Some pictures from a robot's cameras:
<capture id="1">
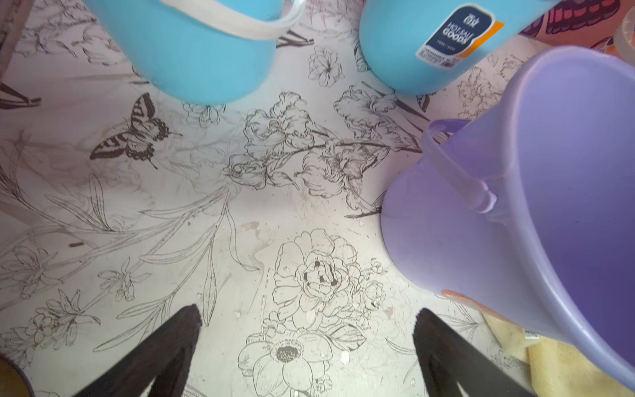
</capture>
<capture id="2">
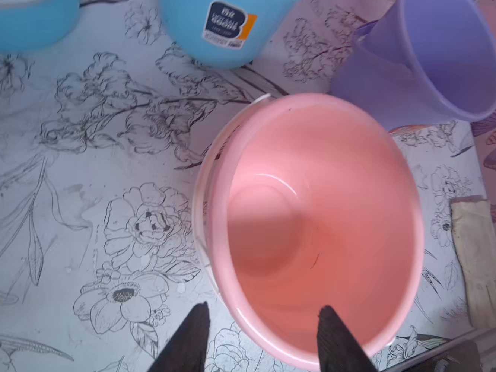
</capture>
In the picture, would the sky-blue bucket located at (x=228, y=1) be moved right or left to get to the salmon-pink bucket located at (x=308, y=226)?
right

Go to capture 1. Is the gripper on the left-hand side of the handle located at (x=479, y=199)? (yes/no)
yes

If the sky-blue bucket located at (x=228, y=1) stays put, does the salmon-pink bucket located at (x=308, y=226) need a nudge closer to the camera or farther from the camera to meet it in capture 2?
closer

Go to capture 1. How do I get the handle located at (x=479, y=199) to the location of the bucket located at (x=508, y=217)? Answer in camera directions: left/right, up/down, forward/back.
0.013 meters right / 0.009 meters down / 0.003 meters back

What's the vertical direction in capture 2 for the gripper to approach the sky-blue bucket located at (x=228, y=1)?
up

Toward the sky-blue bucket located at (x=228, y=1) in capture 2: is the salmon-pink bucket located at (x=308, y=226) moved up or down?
up

